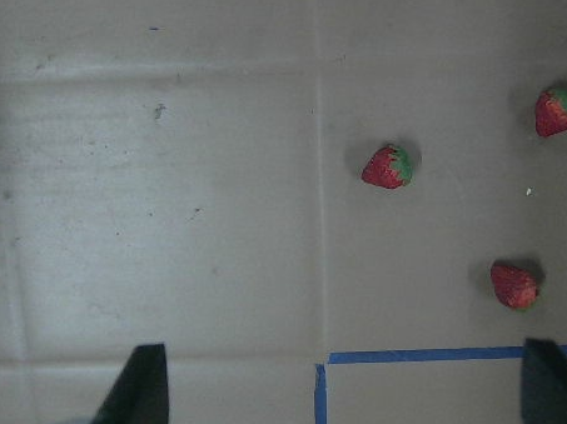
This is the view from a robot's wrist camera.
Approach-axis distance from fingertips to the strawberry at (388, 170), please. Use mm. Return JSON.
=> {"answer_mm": 261}
